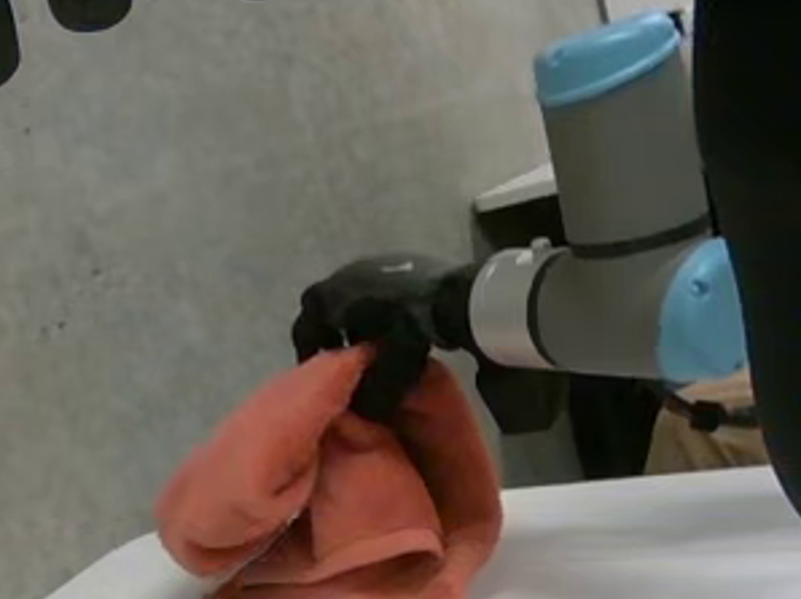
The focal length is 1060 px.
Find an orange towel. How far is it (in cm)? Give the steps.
Location: (350, 530)
Edge pixels: (187, 568), (492, 464)
Apparent size = sqrt((492 - 187)**2 + (568 - 464)**2) = 322 px
Physical size ~ 20.4 cm
Distance from the camera = focal length * physical size / apparent size = 1060 * 20.4 / 322 = 67.2 cm
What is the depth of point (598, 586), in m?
0.613
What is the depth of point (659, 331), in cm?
49.8
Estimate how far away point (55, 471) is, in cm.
93.7
